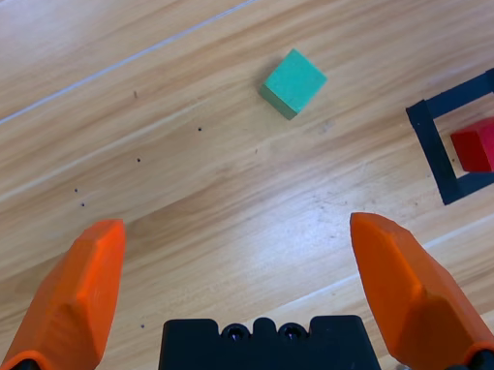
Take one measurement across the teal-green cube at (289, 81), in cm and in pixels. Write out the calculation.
True size ≈ 4.0 cm
Endpoints: (275, 69), (309, 100)
Apparent size = √((309 − 275)² + (100 − 69)²) = 46 px
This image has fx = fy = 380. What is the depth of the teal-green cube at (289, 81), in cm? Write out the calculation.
Distance from the camera = focal length × true size / apparent size = 380 × 4.0 / 46 = 33.0 cm
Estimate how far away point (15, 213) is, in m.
0.379
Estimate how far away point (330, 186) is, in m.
0.373
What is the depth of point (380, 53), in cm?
36.1
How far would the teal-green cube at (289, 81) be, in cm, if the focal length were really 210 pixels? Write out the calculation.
Distance from the camera = focal length × true size / apparent size = 210 × 4.0 / 46 = 18.3 cm
